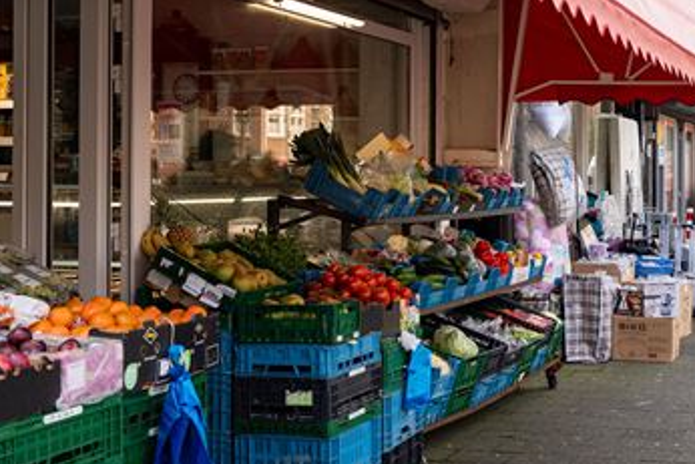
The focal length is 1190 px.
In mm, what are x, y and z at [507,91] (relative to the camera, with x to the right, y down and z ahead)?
(1353, -1191, 9946)

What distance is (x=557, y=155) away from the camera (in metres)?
11.8

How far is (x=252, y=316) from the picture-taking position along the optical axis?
18.6 feet

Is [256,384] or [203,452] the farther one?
[256,384]

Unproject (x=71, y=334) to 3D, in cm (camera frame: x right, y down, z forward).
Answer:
(-104, 38, 465)

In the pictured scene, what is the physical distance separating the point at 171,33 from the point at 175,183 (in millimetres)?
882

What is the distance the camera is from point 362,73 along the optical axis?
933cm

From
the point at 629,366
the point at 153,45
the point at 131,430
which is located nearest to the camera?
the point at 131,430

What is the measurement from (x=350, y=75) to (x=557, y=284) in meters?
2.94

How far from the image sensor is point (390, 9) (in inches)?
366

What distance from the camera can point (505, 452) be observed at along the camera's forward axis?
7420 millimetres

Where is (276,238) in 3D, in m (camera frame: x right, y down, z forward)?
(-0.42, 0.03, 7.10)

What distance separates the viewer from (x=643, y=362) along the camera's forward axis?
1065 cm

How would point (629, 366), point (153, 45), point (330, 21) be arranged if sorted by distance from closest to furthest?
point (153, 45) → point (330, 21) → point (629, 366)

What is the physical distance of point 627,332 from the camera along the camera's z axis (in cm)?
1074

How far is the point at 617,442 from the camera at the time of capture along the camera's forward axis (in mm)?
7616

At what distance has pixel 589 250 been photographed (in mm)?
11938

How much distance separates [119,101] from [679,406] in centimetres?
477

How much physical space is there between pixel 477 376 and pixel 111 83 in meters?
3.04

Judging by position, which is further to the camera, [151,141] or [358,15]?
[358,15]

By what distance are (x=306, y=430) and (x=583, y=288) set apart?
5.68m

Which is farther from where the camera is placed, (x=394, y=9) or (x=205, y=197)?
(x=394, y=9)

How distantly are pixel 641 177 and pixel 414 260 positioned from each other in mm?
10025
